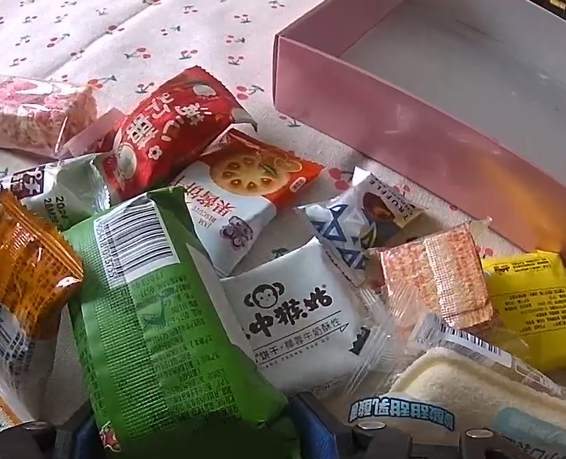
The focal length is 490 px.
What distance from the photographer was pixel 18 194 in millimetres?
174

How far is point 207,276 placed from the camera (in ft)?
0.422

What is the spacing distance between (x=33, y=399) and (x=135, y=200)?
0.075 meters

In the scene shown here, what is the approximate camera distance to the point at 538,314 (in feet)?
0.569

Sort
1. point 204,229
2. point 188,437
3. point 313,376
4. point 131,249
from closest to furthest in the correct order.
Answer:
point 188,437, point 131,249, point 313,376, point 204,229

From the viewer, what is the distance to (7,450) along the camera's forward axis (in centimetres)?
7.3

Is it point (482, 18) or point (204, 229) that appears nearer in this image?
point (204, 229)

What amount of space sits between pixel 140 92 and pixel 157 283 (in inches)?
6.87

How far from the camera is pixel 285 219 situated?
0.687ft

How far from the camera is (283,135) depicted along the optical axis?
0.787 feet

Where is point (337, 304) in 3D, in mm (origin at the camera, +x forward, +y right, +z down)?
(174, 20, 26)

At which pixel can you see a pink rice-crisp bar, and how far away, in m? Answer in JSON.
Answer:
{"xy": [20, 114], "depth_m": 0.208}

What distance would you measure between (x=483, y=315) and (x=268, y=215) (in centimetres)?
9.4

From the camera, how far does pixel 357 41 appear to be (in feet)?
0.992

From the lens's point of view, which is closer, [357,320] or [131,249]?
[131,249]

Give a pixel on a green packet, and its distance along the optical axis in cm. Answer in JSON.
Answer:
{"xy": [173, 344], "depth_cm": 10.9}

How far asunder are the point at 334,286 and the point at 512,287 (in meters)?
0.073

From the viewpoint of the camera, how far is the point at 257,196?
0.203 metres

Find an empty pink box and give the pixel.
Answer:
(454, 111)

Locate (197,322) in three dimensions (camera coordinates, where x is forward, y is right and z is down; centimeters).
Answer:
(11.3, -2.0, 2.2)
